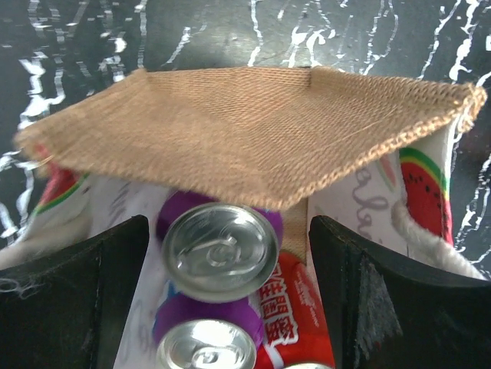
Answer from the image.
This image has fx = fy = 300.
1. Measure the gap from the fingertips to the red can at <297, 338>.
about 8.9 cm
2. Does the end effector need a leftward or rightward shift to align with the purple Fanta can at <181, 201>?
left
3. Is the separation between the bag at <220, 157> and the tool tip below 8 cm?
yes
